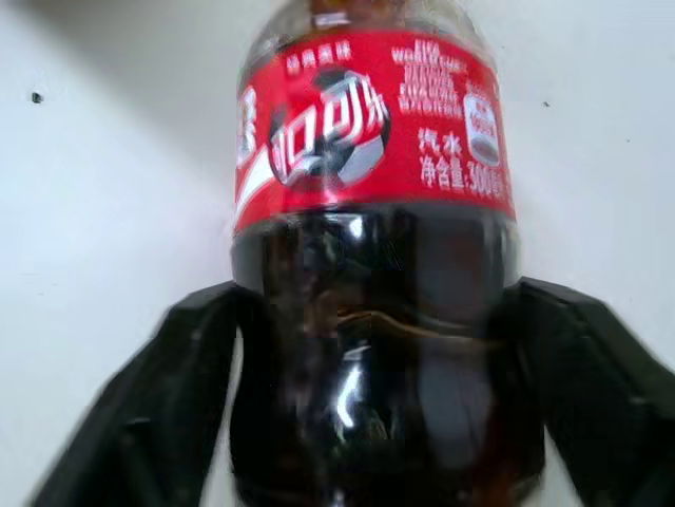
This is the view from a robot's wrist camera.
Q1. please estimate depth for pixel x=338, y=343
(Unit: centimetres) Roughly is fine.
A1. 7

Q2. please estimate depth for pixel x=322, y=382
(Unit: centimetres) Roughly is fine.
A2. 7

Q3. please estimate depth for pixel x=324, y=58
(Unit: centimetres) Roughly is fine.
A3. 8

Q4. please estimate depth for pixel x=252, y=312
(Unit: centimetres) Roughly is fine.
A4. 8

